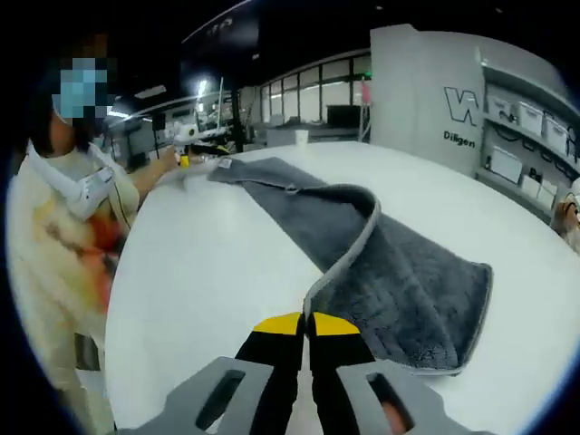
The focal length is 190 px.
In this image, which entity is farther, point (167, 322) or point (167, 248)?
point (167, 248)

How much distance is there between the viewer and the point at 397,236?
0.798ft

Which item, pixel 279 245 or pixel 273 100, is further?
pixel 273 100

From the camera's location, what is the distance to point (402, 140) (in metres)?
2.204

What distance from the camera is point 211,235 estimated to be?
0.908 feet

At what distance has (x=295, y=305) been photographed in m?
0.173

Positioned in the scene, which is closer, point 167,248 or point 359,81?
point 167,248

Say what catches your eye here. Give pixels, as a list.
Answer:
- person [72, 208]

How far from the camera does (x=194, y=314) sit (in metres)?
0.157

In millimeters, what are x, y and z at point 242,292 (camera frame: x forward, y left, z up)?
(187, 61, -70)

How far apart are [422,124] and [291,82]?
4.223 m

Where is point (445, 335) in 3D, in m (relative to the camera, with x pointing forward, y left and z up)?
(0.112, -0.129, -0.098)

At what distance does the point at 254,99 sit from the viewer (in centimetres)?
535.6

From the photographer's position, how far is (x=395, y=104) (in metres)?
2.029

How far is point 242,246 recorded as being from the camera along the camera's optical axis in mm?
253

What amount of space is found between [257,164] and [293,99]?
532.1cm

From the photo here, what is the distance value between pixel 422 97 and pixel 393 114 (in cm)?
53.0

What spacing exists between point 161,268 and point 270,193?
0.254 metres
